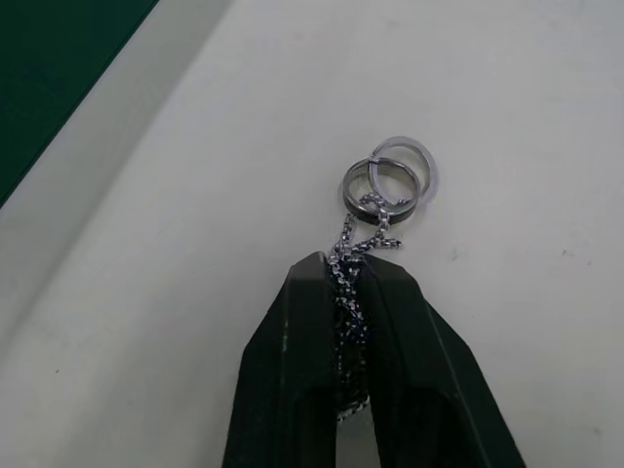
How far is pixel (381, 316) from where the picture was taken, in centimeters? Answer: about 7.0 cm
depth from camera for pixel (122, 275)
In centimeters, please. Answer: about 10.4 cm
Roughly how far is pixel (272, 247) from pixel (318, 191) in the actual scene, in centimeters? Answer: about 2.1 cm
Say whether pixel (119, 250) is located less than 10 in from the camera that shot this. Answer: yes
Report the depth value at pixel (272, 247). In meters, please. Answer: about 0.107 m
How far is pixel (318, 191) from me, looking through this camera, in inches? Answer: about 4.4 in
